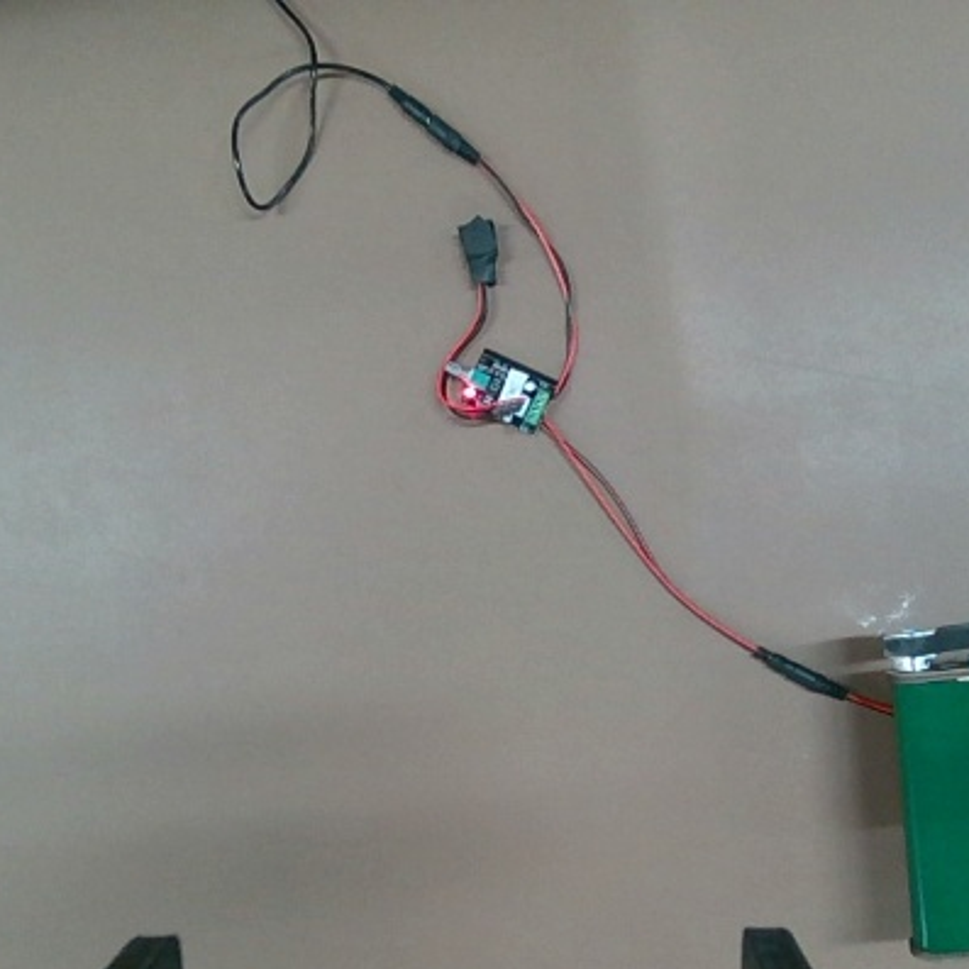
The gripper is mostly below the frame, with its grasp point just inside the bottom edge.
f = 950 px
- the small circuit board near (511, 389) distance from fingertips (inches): 17
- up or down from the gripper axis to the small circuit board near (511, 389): up
